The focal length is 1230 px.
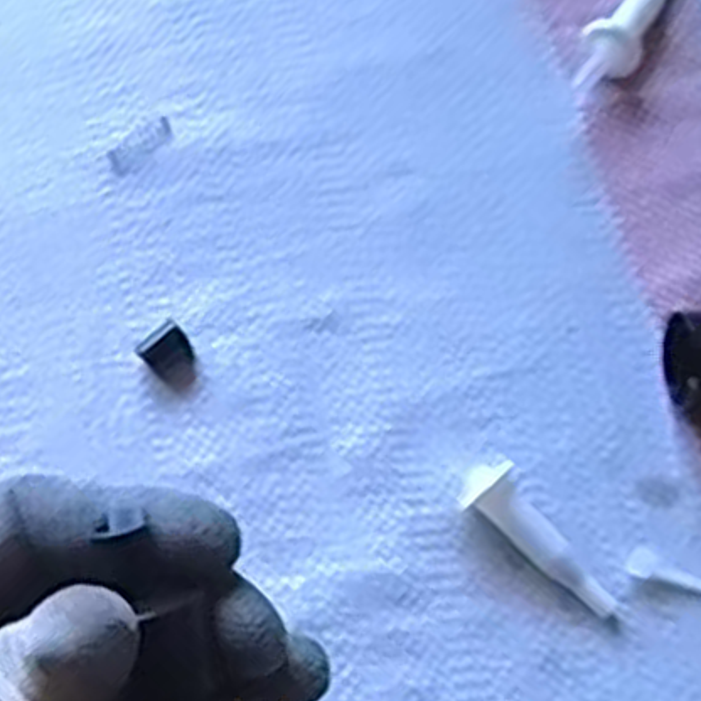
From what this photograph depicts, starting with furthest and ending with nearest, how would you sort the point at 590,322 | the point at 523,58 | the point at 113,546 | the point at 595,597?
the point at 523,58, the point at 590,322, the point at 595,597, the point at 113,546

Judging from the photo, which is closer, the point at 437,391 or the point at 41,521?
the point at 41,521

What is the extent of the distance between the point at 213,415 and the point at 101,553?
0.162 meters

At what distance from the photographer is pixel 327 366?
415mm

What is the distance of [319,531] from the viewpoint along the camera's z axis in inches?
15.33

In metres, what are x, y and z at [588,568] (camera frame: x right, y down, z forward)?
(0.072, 0.066, 0.375)

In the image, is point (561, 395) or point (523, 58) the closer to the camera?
point (561, 395)

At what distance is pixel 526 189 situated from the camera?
0.442m

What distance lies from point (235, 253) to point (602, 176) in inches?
5.17

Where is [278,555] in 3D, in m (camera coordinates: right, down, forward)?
(-0.023, 0.065, 0.386)

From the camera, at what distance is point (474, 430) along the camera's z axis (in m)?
0.404

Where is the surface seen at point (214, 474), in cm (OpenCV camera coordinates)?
(-4.4, 4.0, 39.7)

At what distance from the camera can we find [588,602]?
1.231 feet

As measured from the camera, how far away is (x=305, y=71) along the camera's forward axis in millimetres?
464

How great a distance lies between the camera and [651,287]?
1.399ft

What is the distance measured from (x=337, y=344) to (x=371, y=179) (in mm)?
65

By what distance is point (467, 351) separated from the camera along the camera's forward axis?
41.7cm

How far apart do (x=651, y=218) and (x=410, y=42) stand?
11.1 centimetres

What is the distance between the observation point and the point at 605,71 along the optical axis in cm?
45.1

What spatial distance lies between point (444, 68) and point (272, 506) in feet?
0.587

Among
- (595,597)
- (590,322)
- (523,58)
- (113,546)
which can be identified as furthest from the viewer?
(523,58)

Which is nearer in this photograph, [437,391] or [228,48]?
[437,391]

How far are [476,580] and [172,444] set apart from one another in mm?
107
